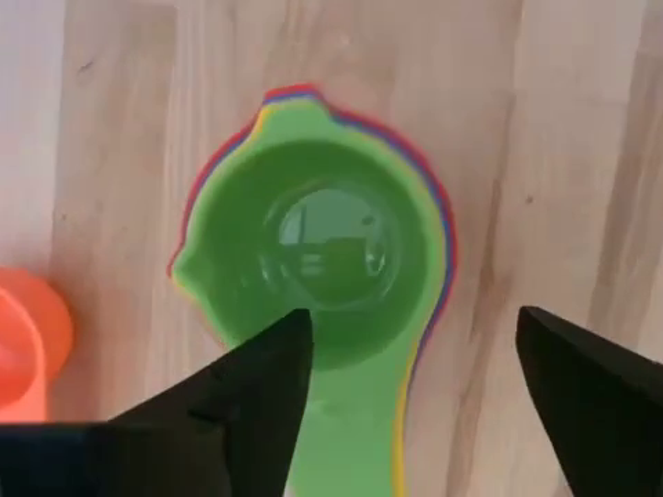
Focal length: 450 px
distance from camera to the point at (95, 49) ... 20.0 cm
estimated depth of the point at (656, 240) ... 17.0 cm
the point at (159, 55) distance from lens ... 19.6 cm
